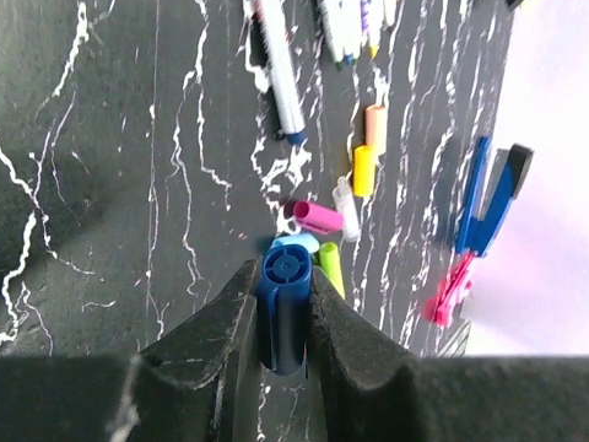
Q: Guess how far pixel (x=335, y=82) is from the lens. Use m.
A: about 0.265 m
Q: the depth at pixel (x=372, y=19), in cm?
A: about 26.9 cm
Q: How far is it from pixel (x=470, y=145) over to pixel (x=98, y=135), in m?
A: about 0.496 m
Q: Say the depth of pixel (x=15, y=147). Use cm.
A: about 12.8 cm
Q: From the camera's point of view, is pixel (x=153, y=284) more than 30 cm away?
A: no
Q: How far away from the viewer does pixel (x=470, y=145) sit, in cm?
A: about 56.2 cm
